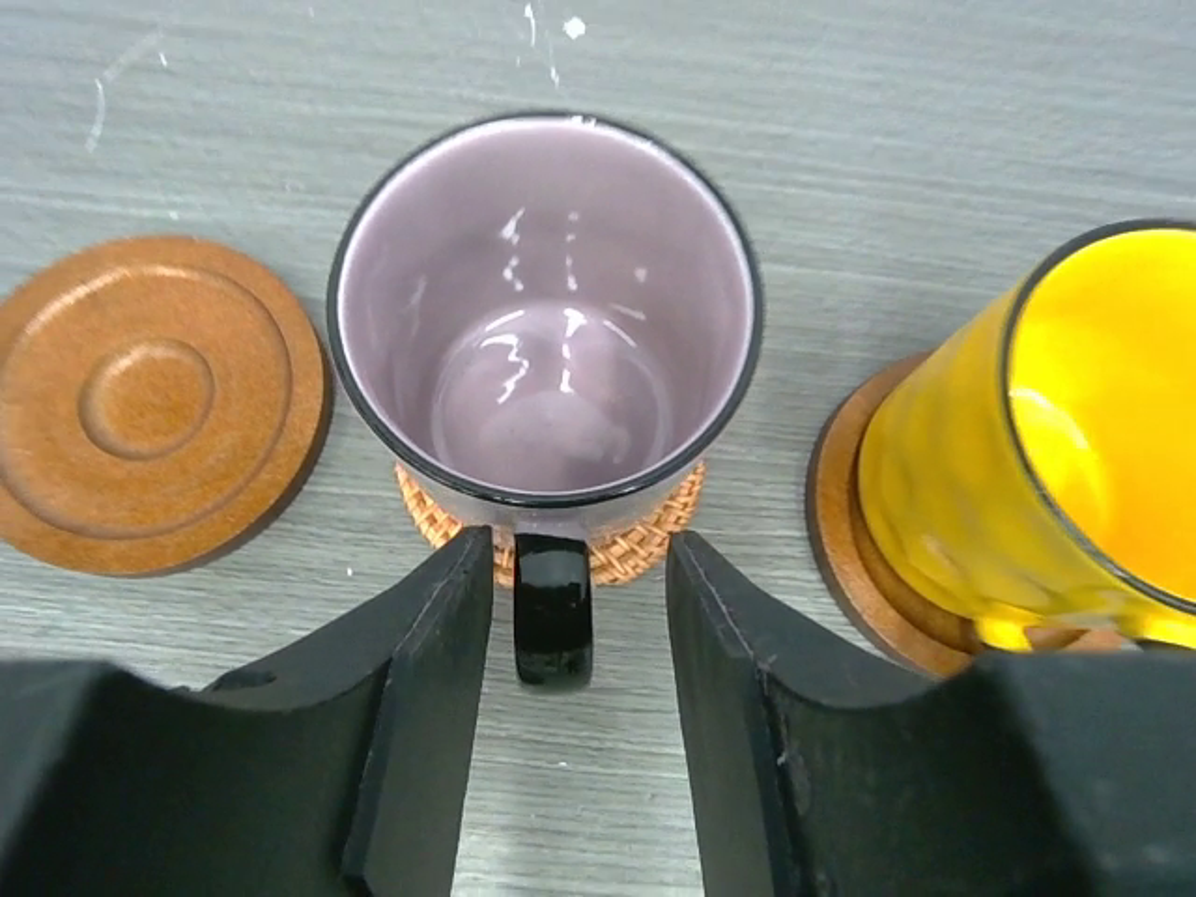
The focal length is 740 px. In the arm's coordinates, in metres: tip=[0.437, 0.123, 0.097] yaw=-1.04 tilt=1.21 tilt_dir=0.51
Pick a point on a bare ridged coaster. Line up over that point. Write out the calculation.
Bare ridged coaster: pixel (141, 402)
Spot straight below the gripper: (577, 544)
Offset right in the image ≈ -0.133 m
Offset up in the image ≈ 0.058 m
Image right, in the arm's axes = (cos(yaw), sin(yaw)) = (cos(-1.04), sin(-1.04)) = (0.506, -0.862)
Image up, in the arm's axes = (-sin(yaw), cos(yaw)) = (0.862, 0.506)
Move = offset right × image right + offset up × image up = -0.133 × (0.506, -0.862) + 0.058 × (0.862, 0.506) = (-0.017, 0.144) m
Target = tip + move = (0.437, 0.123) + (-0.017, 0.144) = (0.420, 0.267) m
Distance to move = √((-0.017)² + 0.144²) = 0.145 m
Already lined up (within 0.02 m)? 0.145 ≥ 0.02, so no
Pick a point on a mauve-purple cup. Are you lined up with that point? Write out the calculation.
Mauve-purple cup: pixel (546, 309)
Spot straight below the gripper: (577, 544)
Offset right in the image ≈ -0.008 m
Offset up in the image ≈ 0.080 m
Image right, in the arm's axes = (cos(yaw), sin(yaw)) = (cos(-1.04), sin(-1.04)) = (0.506, -0.862)
Image up, in the arm's axes = (-sin(yaw), cos(yaw)) = (0.862, 0.506)
Move = offset right × image right + offset up × image up = -0.008 × (0.506, -0.862) + 0.080 × (0.862, 0.506) = (0.065, 0.047) m
Target = tip + move = (0.437, 0.123) + (0.065, 0.047) = (0.502, 0.170) m
Distance to move = √(0.065² + 0.047²) = 0.080 m
Lined up (within 0.02 m)? 0.080 ≥ 0.02, so no
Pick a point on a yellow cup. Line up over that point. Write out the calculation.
Yellow cup: pixel (1054, 449)
Spot straight below the gripper: (577, 544)
Offset right in the image ≈ 0.148 m
Offset up in the image ≈ 0.043 m
Image right, in the arm's axes = (cos(yaw), sin(yaw)) = (cos(-1.04), sin(-1.04)) = (0.506, -0.862)
Image up, in the arm's axes = (-sin(yaw), cos(yaw)) = (0.862, 0.506)
Move = offset right × image right + offset up × image up = 0.148 × (0.506, -0.862) + 0.043 × (0.862, 0.506) = (0.112, -0.106) m
Target = tip + move = (0.437, 0.123) + (0.112, -0.106) = (0.549, 0.017) m
Distance to move = √(0.112² + (-0.106)²) = 0.154 m
Already lined up (within 0.02 m)? 0.154 ≥ 0.02, so no
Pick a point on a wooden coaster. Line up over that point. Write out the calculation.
Wooden coaster: pixel (851, 542)
Spot straight below the gripper: (577, 544)
Offset right in the image ≈ 0.086 m
Offset up in the image ≈ 0.017 m
Image right, in the arm's axes = (cos(yaw), sin(yaw)) = (cos(-1.04), sin(-1.04)) = (0.506, -0.862)
Image up, in the arm's axes = (-sin(yaw), cos(yaw)) = (0.862, 0.506)
Move = offset right × image right + offset up × image up = 0.086 × (0.506, -0.862) + 0.017 × (0.862, 0.506) = (0.058, -0.066) m
Target = tip + move = (0.437, 0.123) + (0.058, -0.066) = (0.495, 0.057) m
Distance to move = √(0.058² + (-0.066)²) = 0.088 m
Already lined up (within 0.02 m)? 0.088 ≥ 0.02, so no
